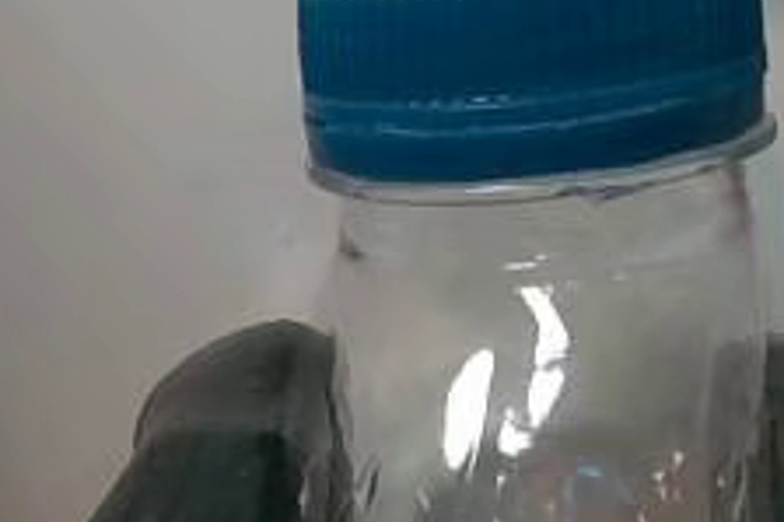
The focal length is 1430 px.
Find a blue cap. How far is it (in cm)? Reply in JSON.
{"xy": [533, 50], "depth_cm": 8.0}
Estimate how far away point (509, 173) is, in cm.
8.3
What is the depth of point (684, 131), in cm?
8.4
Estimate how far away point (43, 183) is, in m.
0.112
